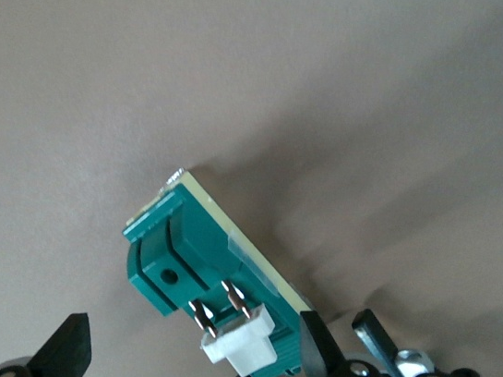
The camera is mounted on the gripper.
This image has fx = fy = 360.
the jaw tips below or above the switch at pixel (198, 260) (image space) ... below
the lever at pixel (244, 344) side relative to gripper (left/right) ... right
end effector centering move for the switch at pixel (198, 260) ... 0.2 cm right; 2.8 cm up
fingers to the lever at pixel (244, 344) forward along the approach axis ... 0.8 cm
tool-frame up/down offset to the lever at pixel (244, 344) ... 1.8 cm down
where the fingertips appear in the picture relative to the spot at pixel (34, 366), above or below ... above
